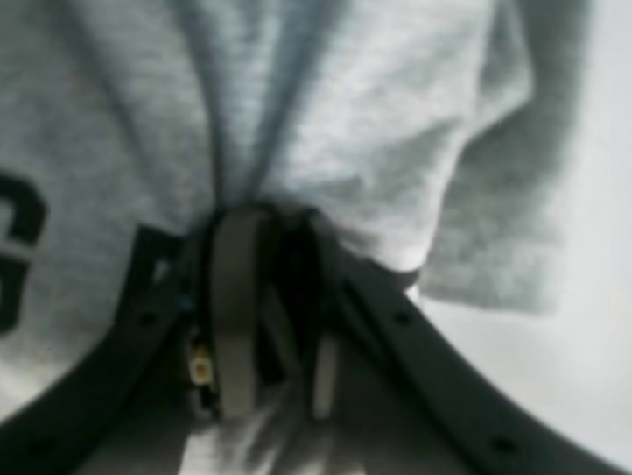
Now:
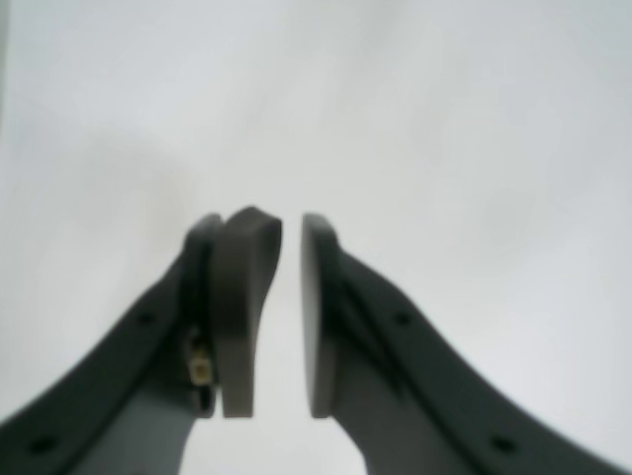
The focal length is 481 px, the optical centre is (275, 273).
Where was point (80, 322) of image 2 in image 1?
hidden
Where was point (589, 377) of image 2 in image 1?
out of view
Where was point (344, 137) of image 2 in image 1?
out of view
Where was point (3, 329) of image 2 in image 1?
hidden
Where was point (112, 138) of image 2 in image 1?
out of view
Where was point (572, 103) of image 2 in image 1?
out of view
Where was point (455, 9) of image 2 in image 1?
out of view
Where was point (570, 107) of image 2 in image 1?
out of view
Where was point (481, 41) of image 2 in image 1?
out of view
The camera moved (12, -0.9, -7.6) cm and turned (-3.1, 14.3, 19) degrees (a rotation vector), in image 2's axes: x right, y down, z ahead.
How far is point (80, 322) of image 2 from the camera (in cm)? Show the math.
In image 1: hidden, so can't triangulate
Depth by eye: about 21.7 cm
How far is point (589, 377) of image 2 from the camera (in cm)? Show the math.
In image 1: out of view, so can't triangulate
Depth by eye: about 24.0 cm
